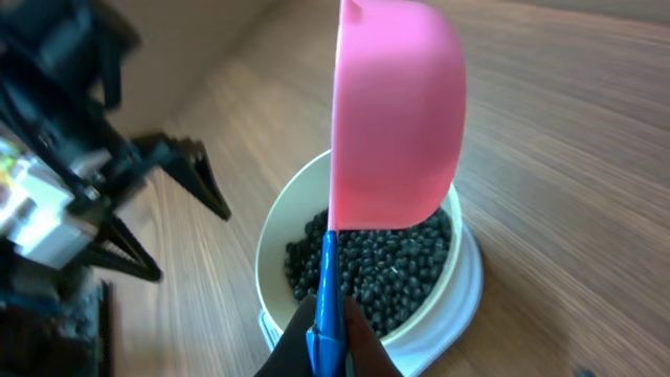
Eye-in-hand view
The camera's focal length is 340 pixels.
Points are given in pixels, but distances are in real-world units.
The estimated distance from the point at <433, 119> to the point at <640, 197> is ten inches.
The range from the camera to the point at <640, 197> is ten inches.
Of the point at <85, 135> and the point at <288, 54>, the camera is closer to the point at <85, 135>.
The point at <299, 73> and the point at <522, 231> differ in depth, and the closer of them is the point at <522, 231>.
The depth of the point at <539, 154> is twelve inches.
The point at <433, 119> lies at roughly four inches from the camera.
